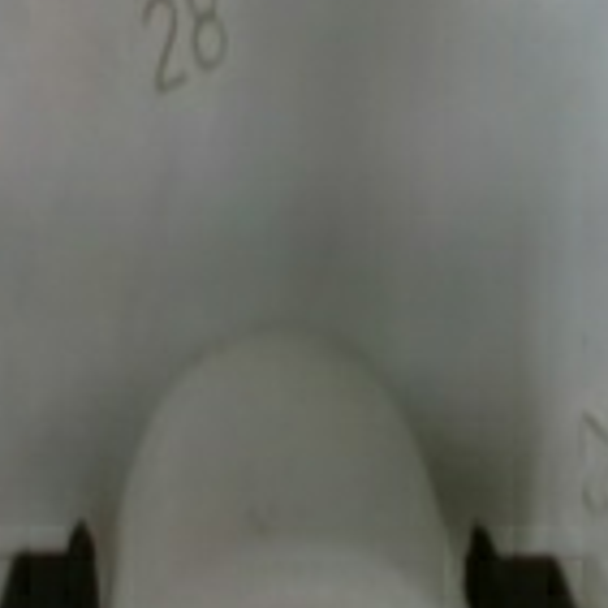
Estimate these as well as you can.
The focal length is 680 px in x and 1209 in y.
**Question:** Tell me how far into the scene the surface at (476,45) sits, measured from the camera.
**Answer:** Looks like 3.2 inches.

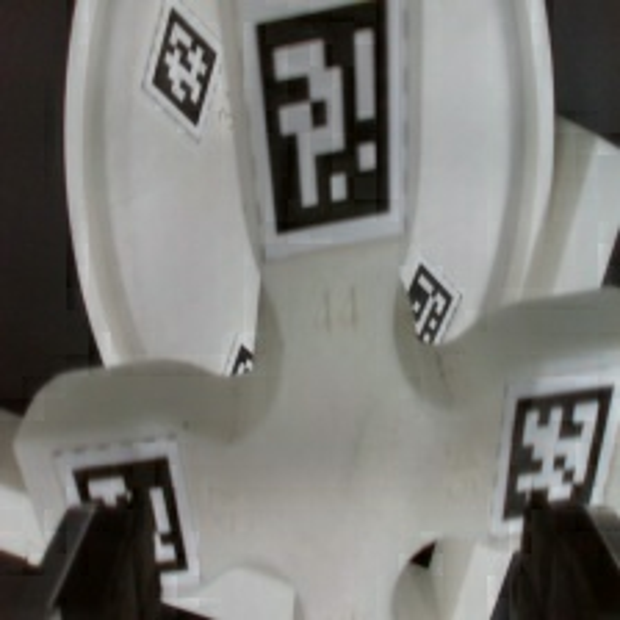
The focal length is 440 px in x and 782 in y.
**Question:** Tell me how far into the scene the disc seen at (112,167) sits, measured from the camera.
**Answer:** Looks like 7.2 inches.

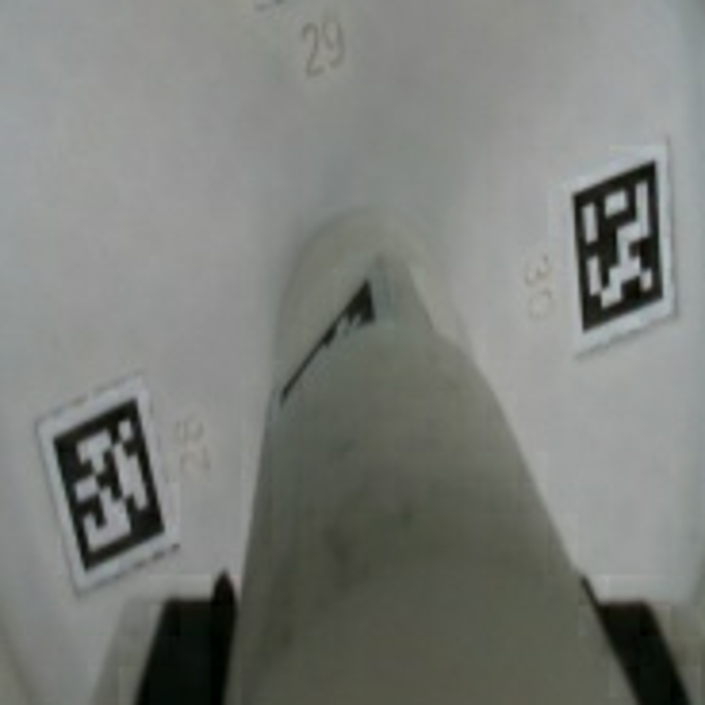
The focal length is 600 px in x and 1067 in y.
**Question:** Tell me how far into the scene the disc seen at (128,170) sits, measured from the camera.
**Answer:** Looks like 5.3 inches.

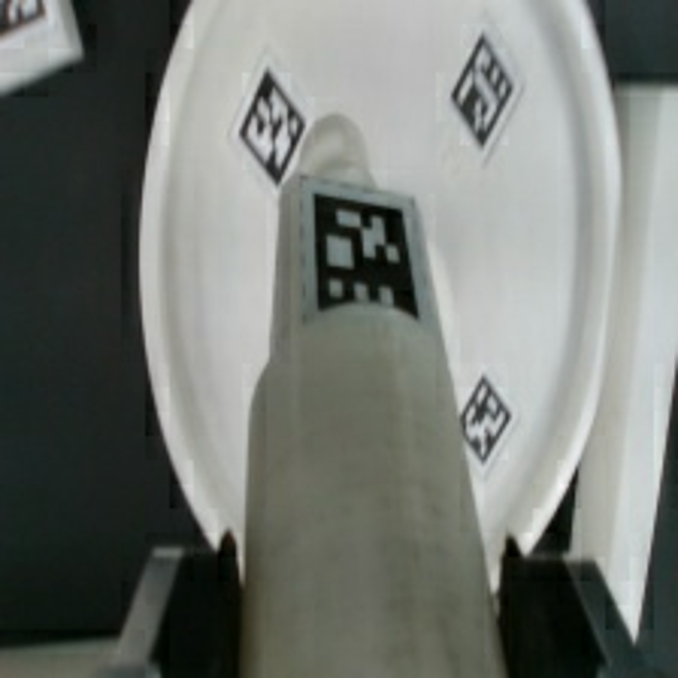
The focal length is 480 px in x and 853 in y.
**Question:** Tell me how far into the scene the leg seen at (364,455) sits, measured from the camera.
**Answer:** Looks like 2.9 inches.

